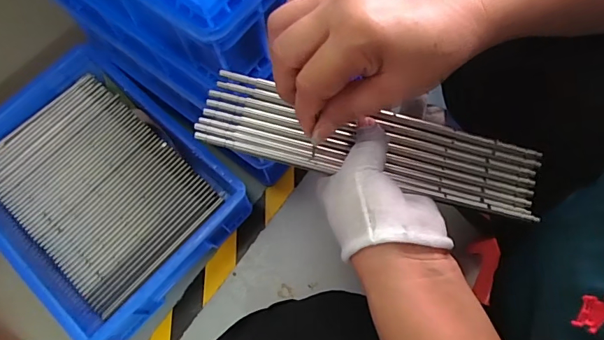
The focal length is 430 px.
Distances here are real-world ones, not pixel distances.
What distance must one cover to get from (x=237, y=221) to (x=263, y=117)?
0.412 metres

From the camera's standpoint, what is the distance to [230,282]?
26.95 inches

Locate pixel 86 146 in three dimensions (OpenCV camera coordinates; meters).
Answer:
(-0.368, -0.040, 0.726)

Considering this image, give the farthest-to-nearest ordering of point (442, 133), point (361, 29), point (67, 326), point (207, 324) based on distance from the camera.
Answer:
point (207, 324) → point (67, 326) → point (442, 133) → point (361, 29)

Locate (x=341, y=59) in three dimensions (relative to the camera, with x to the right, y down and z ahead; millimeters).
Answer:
(22, -61, 233)

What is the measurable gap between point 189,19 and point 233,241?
17.01 inches

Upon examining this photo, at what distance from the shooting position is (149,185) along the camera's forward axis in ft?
2.343

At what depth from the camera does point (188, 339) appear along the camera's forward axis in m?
0.647

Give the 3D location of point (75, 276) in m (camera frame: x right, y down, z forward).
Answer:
(-0.350, 0.164, 0.656)

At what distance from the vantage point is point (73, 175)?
28.03 inches

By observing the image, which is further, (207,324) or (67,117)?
(67,117)

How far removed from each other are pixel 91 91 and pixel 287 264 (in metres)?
0.451

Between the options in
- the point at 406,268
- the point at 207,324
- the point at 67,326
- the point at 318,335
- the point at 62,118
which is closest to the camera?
the point at 406,268

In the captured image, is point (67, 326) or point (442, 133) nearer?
point (442, 133)

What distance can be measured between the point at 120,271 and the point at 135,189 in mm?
136

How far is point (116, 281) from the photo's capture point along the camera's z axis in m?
0.654

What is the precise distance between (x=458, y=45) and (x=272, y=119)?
0.461 ft

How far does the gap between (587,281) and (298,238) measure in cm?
53.1

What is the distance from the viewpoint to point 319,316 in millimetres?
308

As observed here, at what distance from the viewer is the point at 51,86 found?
713mm

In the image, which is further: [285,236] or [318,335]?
[285,236]

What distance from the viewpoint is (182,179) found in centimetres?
71.9

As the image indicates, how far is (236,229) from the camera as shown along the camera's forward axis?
704 mm
